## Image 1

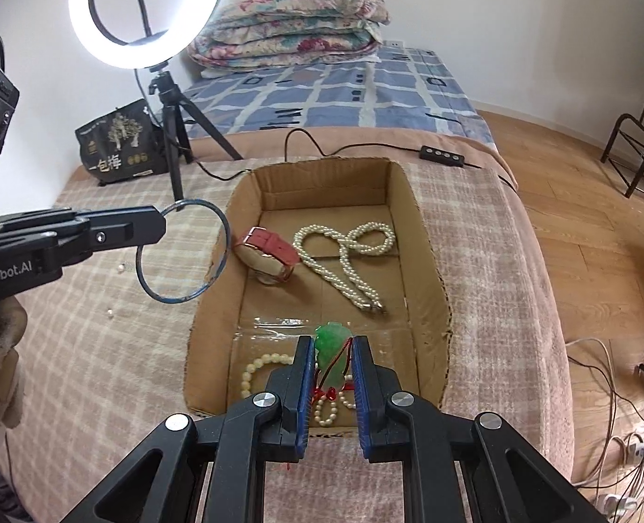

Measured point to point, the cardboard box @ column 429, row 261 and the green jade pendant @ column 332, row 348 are 12.4 centimetres apart.
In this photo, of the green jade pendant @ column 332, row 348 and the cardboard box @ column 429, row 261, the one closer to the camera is the green jade pendant.
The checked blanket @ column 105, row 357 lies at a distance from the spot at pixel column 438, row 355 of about 32.6 centimetres.
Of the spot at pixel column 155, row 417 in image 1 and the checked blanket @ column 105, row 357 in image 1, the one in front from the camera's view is the spot at pixel column 155, row 417 in image 1.
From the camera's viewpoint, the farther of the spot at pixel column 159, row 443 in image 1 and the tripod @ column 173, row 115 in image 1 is the tripod @ column 173, row 115 in image 1.
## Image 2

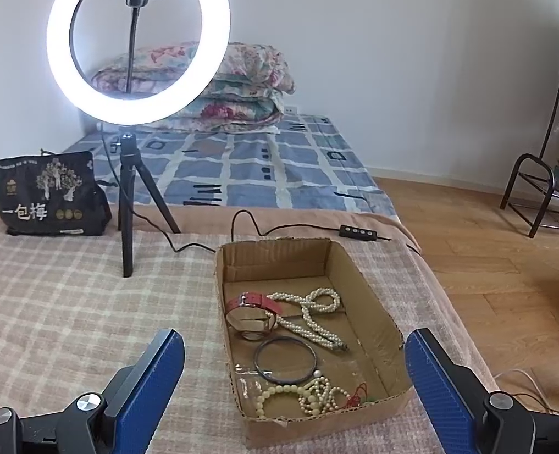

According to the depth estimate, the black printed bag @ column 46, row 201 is 48.7 centimetres from the camera.
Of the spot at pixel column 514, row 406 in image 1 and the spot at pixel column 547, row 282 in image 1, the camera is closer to the spot at pixel column 514, row 406 in image 1.
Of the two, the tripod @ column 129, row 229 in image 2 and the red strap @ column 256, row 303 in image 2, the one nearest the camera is the red strap.
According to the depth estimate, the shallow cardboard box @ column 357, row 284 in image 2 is 40.4 centimetres from the camera.
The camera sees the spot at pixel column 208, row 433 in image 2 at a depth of 26.8 centimetres.
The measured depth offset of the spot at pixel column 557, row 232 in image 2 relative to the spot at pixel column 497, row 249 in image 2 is 22.4 centimetres.
